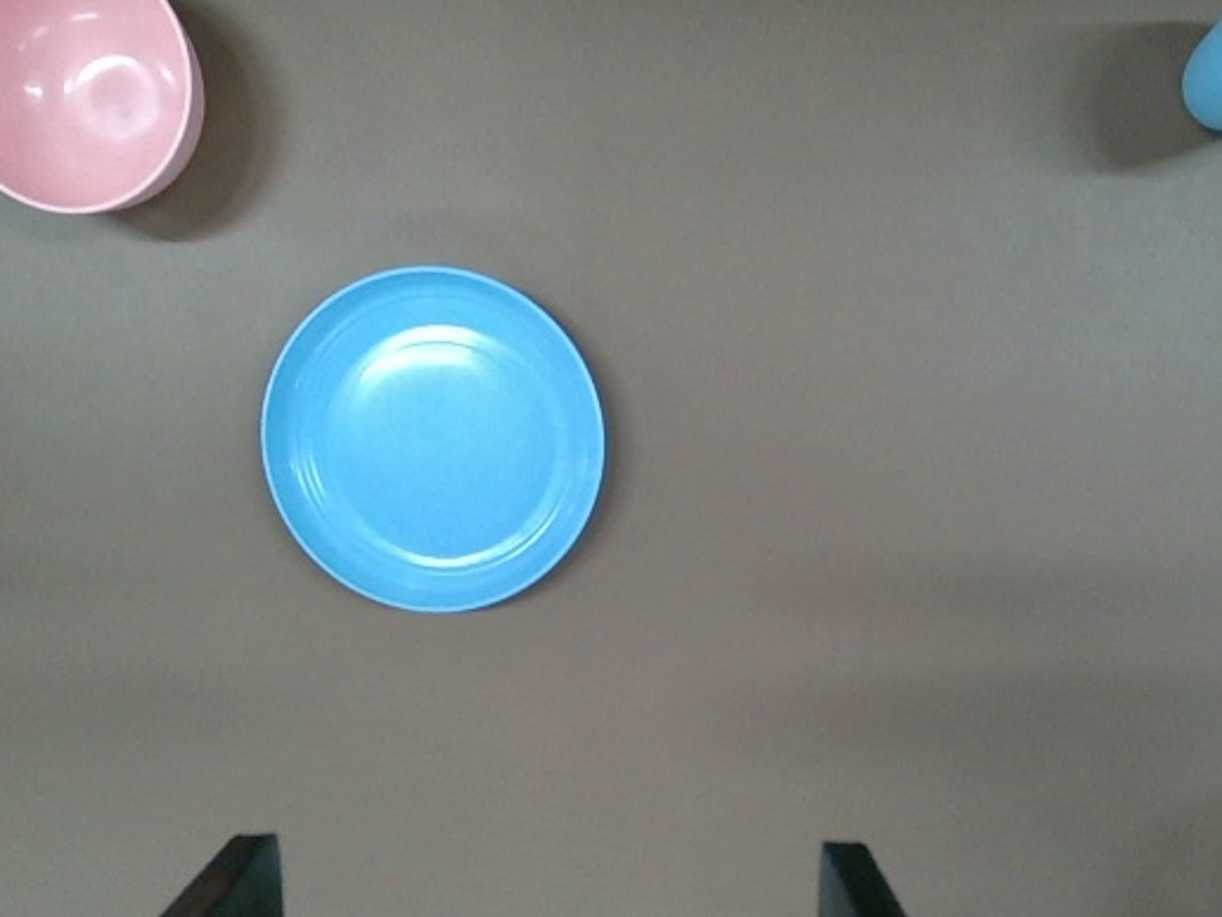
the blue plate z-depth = 54.5 cm
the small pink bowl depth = 50.5 cm
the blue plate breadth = 19.8 cm
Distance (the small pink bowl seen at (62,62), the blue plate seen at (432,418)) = 28.0 cm
